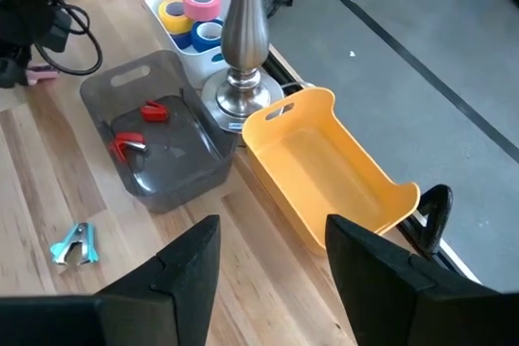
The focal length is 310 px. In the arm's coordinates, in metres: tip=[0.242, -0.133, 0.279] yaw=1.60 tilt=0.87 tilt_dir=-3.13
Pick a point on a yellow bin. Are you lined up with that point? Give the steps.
Yellow bin: pixel (322, 178)
Spot straight below the gripper: (252, 311)
Gap right in the image: about 0.100 m
Gap up in the image: about 0.173 m
Image right, in the arm's axes = (cos(yaw), sin(yaw)) = (cos(1.60), sin(1.60)) = (-0.029, 1.000)
Image up, in the arm's axes = (-sin(yaw), cos(yaw)) = (-1.000, -0.029)
Move = gap right * image right + gap up * image up = 0.100 * (-0.029, 1.000) + 0.173 * (-1.000, -0.029) = (-0.176, 0.095) m
New position = tip + move = (0.242, -0.133) + (-0.176, 0.095) = (0.066, -0.038) m
Length of the move = sqrt((-0.176)^2 + 0.095^2) = 0.200 m
Lined up (within 0.02 m)? 0.200 >= 0.02, so no
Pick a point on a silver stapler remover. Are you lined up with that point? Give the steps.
Silver stapler remover: pixel (81, 235)
Spot straight below the gripper: (252, 311)
Gap right in the image: about -0.211 m
Gap up in the image: about 0.082 m
Image right, in the arm's axes = (cos(yaw), sin(yaw)) = (cos(1.60), sin(1.60)) = (-0.029, 1.000)
Image up, in the arm's axes = (-sin(yaw), cos(yaw)) = (-1.000, -0.029)
Move = gap right * image right + gap up * image up = -0.211 * (-0.029, 1.000) + 0.082 * (-1.000, -0.029) = (-0.076, -0.213) m
New position = tip + move = (0.242, -0.133) + (-0.076, -0.213) = (0.166, -0.346) m
Length of the move = sqrt((-0.076)^2 + (-0.213)^2) = 0.226 m
Lined up (within 0.02 m)? 0.226 >= 0.02, so no
